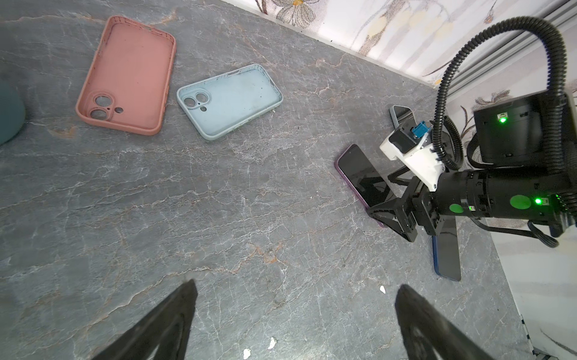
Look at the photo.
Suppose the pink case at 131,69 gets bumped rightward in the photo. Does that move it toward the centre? yes
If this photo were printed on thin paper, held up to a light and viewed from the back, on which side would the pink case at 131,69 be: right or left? right
